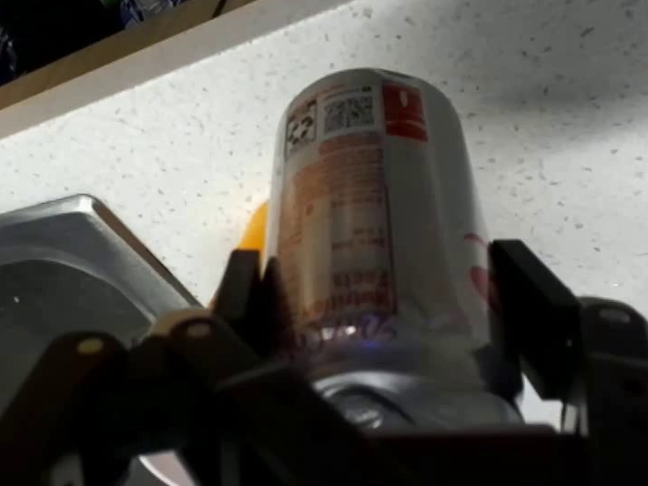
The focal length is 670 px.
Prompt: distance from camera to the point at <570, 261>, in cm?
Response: 31.4cm

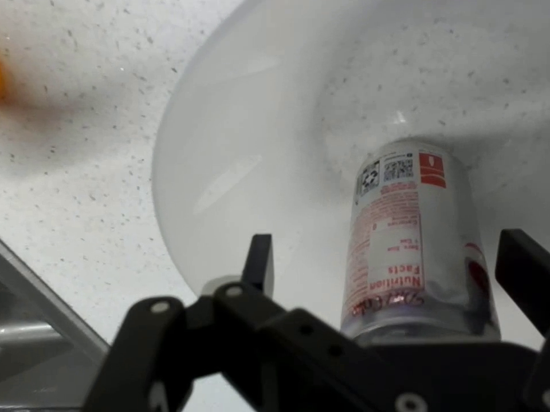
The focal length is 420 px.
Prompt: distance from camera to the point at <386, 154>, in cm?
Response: 20.9cm

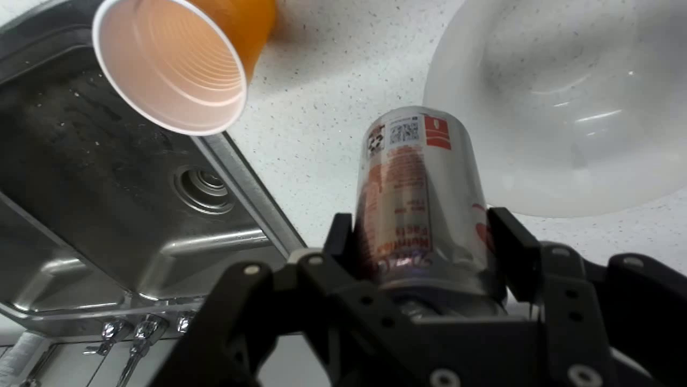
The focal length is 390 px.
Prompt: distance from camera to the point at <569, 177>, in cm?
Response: 34.1cm

